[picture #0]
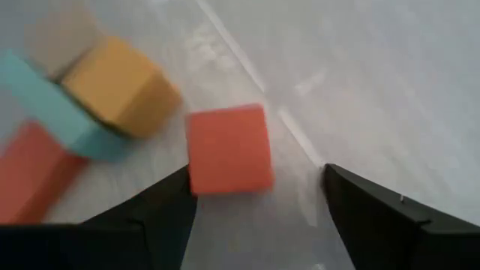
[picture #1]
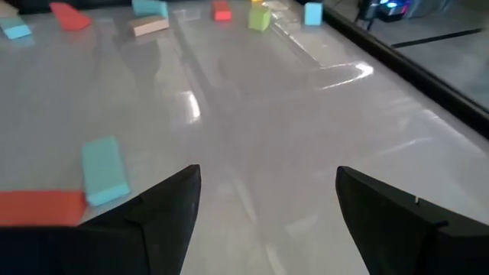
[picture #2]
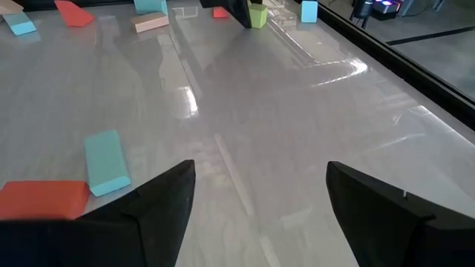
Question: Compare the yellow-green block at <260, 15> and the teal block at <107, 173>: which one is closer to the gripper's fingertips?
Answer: the teal block

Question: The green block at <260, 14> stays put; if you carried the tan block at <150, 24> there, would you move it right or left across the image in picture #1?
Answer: right

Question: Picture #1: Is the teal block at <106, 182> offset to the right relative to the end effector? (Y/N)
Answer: N

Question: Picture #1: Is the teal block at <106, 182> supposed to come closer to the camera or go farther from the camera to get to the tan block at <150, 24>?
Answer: farther

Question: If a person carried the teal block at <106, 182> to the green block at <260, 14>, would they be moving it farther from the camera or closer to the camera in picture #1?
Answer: farther

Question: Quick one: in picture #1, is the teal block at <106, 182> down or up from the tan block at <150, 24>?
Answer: down

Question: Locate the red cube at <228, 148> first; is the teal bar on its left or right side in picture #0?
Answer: left

